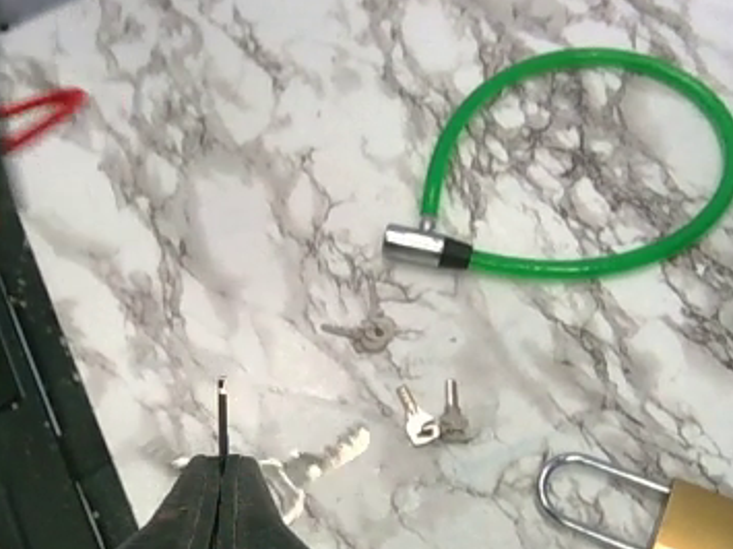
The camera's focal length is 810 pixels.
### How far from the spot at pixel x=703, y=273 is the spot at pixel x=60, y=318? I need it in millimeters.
Approx. 431 millimeters.

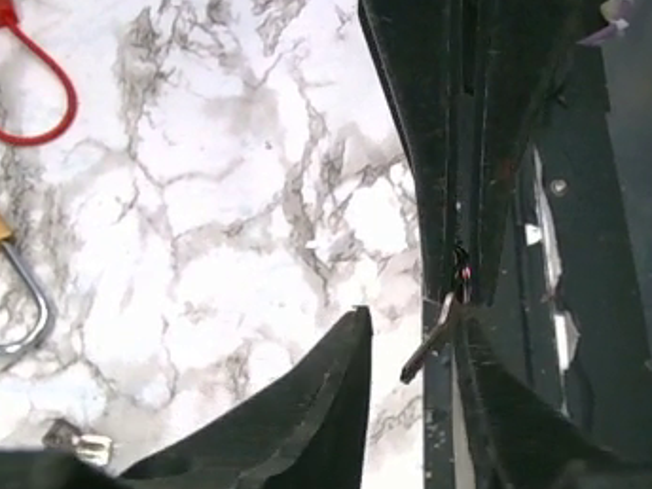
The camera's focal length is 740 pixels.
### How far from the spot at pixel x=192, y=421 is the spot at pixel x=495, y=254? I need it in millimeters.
Approx. 325 millimeters.

